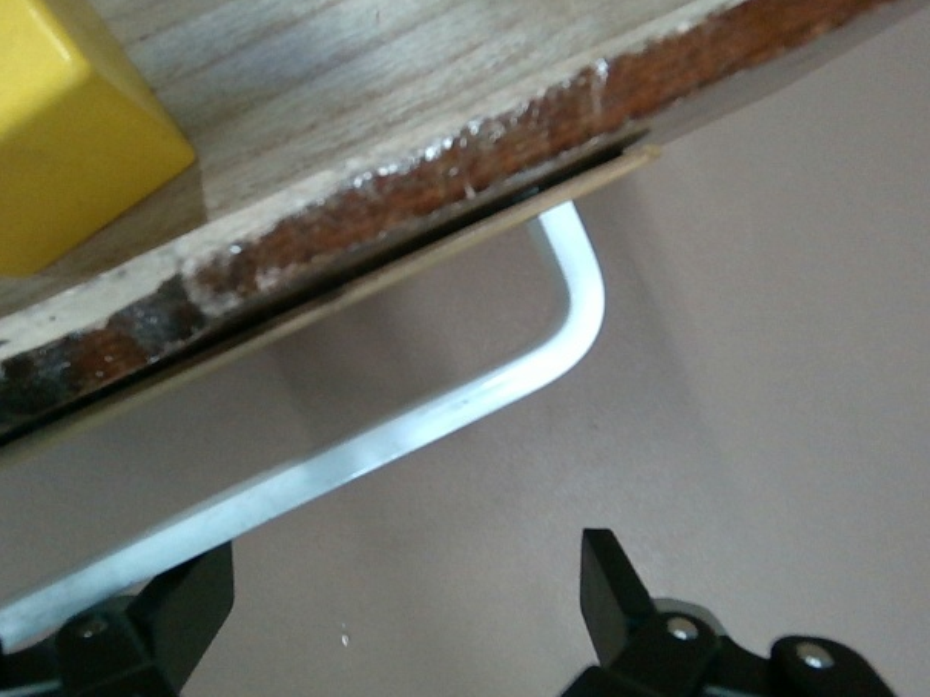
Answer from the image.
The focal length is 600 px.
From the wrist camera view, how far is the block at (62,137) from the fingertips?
That's about 13.6 cm.
